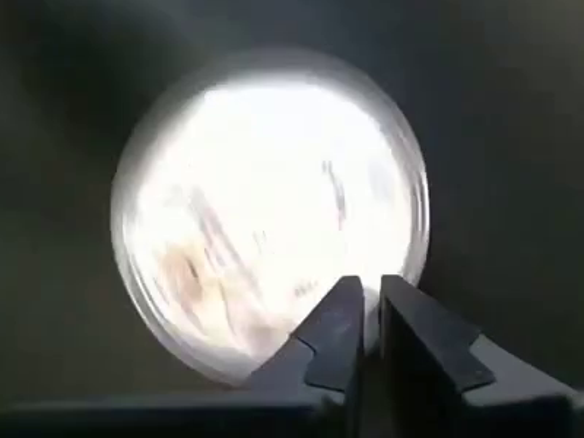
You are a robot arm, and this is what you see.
The distance from the camera to the spot at pixel 437,371 is 0.064 meters.
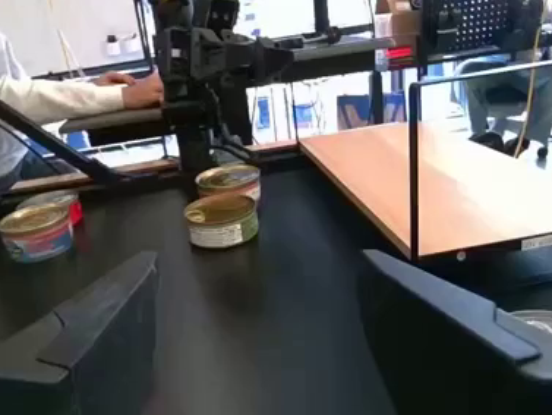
The distance from the camera to the spot at pixel 166,317 is 0.416 meters.
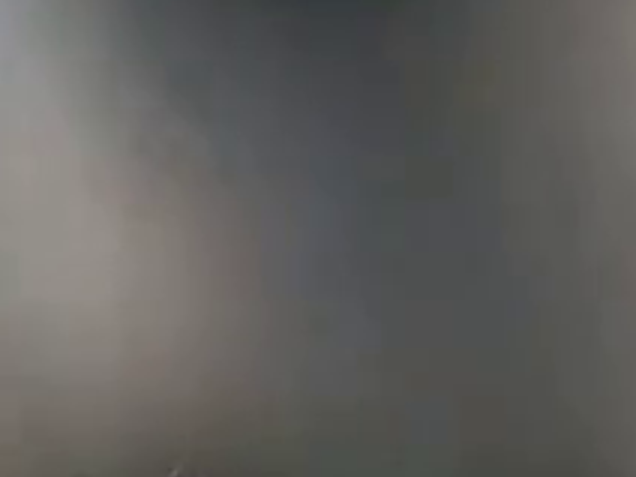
The distance from the camera to the spot at pixel 481,199 is 0.128 meters.
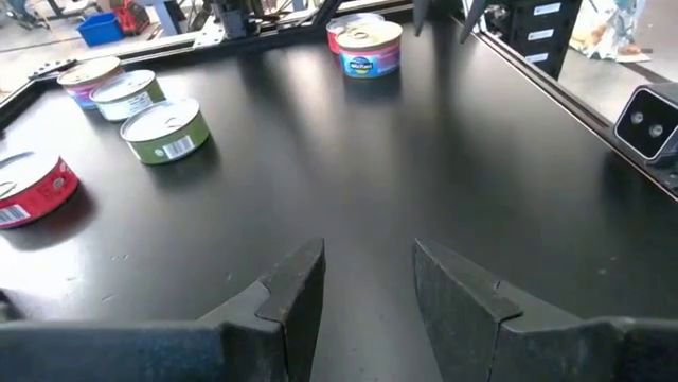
The distance from the camera to the spot at pixel 327,362 is 0.194 meters.
